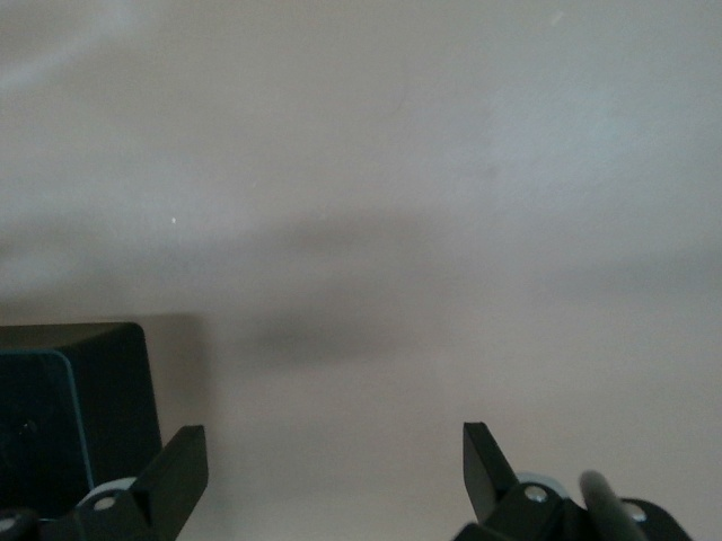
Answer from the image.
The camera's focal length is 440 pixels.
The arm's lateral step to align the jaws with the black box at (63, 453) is 0.298 meters left.
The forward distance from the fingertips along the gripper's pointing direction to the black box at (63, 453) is 0.271 meters.
